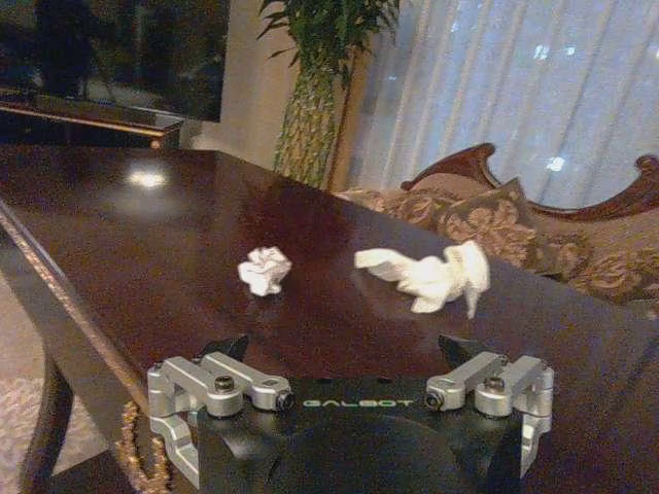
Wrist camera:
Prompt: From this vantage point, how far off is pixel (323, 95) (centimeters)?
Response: It's about 219 cm away.

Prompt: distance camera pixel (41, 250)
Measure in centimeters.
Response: About 33 cm.

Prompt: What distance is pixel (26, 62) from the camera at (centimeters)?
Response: It's roughly 207 cm from the lens.

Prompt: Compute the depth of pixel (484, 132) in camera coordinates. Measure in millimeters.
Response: Pixel (484, 132) sits about 2361 mm away.

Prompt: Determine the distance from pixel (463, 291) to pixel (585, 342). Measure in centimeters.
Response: About 11 cm.

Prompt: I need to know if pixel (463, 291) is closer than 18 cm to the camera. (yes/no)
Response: No

